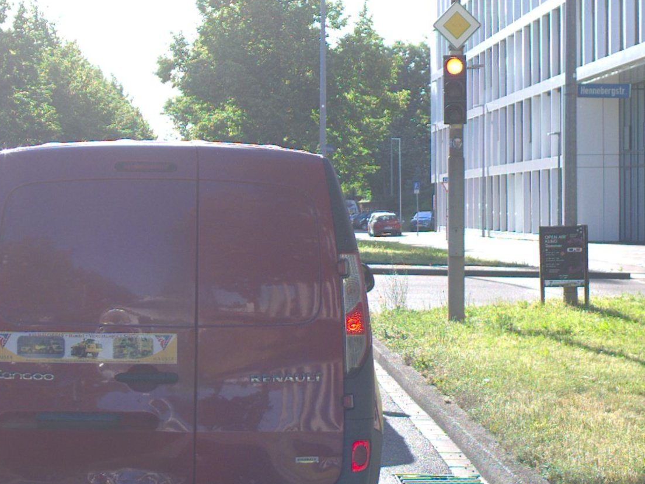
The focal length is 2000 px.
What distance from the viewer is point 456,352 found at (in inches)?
723

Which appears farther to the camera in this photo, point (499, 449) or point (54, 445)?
point (499, 449)

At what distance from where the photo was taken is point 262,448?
747 cm

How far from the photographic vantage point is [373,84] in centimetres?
6917

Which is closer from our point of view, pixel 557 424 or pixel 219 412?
pixel 219 412

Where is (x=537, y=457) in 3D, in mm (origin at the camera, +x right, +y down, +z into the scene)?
(1207, 1200, 11283)

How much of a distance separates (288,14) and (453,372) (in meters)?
51.0

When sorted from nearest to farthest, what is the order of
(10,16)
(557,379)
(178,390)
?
1. (178,390)
2. (557,379)
3. (10,16)

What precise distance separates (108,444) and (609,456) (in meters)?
4.43

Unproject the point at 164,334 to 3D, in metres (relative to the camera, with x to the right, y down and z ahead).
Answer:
(-0.59, 0.34, 7.44)

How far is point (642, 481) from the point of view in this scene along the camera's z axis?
10204 millimetres

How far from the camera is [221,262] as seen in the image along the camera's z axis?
24.6 feet

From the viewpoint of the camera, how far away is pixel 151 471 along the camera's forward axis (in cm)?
750

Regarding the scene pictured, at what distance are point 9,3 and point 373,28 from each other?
41.3 feet

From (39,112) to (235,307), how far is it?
6457 centimetres

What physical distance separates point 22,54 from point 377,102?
12.3 meters

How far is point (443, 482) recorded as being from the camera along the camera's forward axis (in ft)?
38.2

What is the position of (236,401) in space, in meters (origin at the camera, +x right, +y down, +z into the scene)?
(-0.32, 0.59, 7.47)

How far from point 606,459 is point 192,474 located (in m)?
4.25

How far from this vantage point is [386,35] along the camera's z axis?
69.5 meters

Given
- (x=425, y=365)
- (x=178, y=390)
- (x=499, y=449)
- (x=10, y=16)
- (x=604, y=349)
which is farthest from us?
(x=10, y=16)

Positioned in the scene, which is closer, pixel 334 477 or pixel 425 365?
pixel 334 477

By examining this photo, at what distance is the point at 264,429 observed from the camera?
7.49 metres
